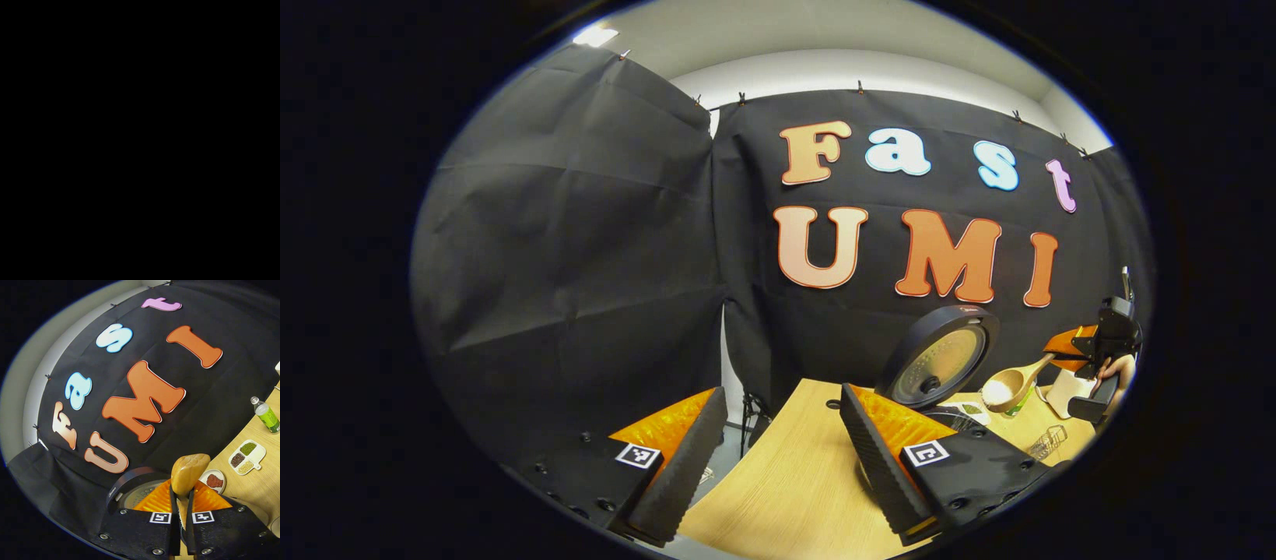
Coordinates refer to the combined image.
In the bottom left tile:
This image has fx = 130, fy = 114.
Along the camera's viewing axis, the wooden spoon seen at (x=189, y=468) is 4 inches out.
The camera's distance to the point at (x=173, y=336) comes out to 19 inches.
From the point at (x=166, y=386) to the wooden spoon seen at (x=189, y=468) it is 21 inches.
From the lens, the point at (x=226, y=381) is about 19 inches away.
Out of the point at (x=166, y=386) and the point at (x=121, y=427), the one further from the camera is the point at (x=121, y=427).
